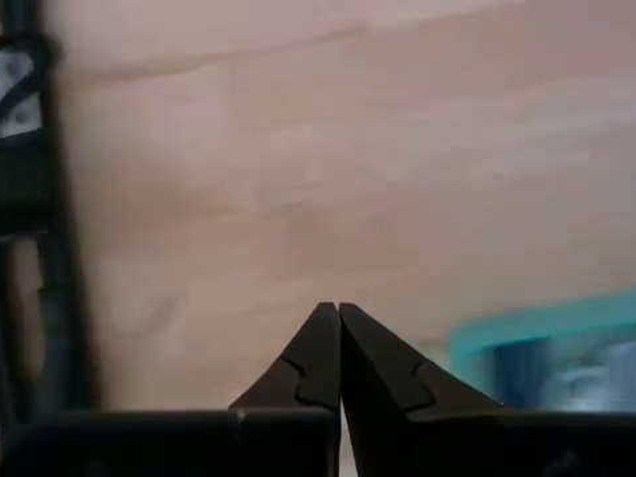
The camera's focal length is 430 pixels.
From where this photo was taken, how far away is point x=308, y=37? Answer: ~0.263 m
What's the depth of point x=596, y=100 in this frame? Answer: ~0.248 m
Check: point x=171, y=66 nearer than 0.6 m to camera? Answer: yes
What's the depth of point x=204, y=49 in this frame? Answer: ~0.270 m
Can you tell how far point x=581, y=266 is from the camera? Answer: ~0.253 m
